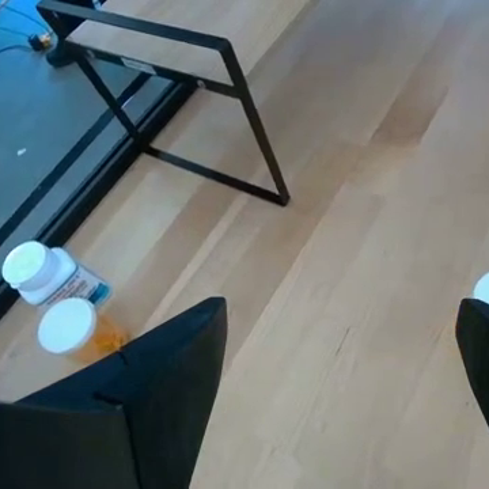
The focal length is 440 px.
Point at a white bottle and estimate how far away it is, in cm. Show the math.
Position in the image: (42, 272)
Opposite edges: (35, 305), (71, 258)
Size in the image = √((71 − 35)² + (305 − 258)²) = 59 px
Real size ≈ 4.8 cm
Distance = focal length × real size / size in the image = 440 × 4.8 / 59 = 35.8 cm
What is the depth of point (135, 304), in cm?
41.7
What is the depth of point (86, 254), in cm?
45.8
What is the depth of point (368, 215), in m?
0.413
